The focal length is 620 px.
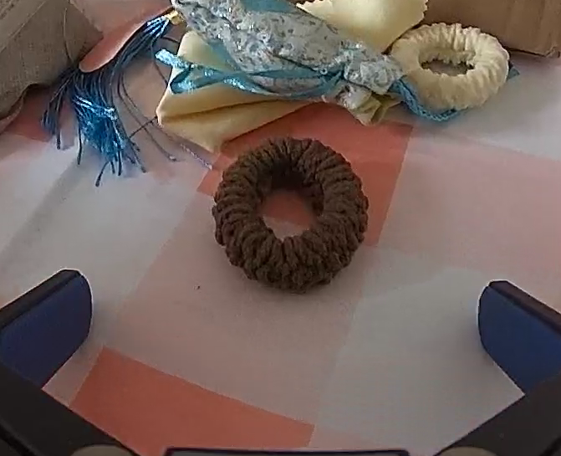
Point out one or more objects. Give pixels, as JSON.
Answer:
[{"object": "cream scrunchie", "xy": [455, 66]}, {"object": "brown scrunchie", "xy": [290, 222]}]

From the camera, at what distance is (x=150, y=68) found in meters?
0.219

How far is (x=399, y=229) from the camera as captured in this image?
0.587 ft

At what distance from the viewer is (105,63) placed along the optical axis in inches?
8.19

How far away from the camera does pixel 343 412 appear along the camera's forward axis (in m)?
0.143

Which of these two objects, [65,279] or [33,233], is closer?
[65,279]

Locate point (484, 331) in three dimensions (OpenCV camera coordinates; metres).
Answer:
(0.050, 0.026, 0.146)

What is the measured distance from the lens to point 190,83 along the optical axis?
190 millimetres

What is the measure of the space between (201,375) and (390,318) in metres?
0.050

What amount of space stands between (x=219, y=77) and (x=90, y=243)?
65 millimetres

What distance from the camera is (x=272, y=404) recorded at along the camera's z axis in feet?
0.472

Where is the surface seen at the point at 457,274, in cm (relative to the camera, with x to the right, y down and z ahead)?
(4.9, 1.4, 16.9)

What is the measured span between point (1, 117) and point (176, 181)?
6.7 cm

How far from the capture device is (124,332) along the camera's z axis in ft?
0.505

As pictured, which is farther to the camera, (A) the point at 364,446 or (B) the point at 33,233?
(B) the point at 33,233

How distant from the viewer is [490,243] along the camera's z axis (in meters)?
0.176

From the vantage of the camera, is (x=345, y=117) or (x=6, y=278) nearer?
(x=6, y=278)
